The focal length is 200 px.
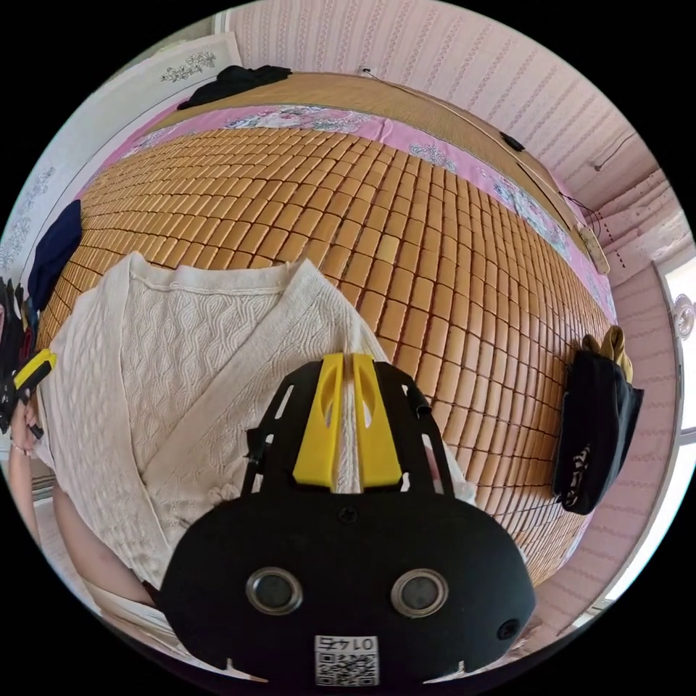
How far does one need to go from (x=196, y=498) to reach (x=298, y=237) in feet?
1.018

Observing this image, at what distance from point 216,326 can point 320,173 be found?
27.0cm

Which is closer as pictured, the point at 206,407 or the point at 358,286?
the point at 206,407

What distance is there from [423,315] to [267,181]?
0.972ft

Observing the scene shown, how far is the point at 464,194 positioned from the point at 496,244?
0.393 ft

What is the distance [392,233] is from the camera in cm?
23.1

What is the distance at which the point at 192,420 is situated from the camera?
160 millimetres

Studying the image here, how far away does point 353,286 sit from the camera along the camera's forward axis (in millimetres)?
210

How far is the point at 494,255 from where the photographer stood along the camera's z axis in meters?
0.257

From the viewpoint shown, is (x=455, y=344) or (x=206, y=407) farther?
(x=455, y=344)

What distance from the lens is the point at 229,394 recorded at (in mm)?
168

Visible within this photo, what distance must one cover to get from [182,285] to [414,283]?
0.265 meters

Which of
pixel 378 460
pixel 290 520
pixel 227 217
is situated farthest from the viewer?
pixel 227 217

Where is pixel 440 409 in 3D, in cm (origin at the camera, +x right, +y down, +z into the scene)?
(9.8, 5.7, 20.2)

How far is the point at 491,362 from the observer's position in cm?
22.2

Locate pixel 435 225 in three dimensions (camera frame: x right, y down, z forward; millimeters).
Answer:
(126, -190, 247)

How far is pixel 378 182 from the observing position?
248 millimetres

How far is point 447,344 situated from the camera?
21.7cm

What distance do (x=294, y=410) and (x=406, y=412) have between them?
46mm

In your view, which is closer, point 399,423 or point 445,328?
point 399,423

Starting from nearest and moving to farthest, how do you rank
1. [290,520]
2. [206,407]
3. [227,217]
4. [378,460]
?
[290,520], [378,460], [206,407], [227,217]

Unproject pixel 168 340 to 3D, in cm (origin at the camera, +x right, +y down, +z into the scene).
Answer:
(-19.1, -1.7, 16.6)

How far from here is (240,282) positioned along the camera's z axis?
0.608 feet
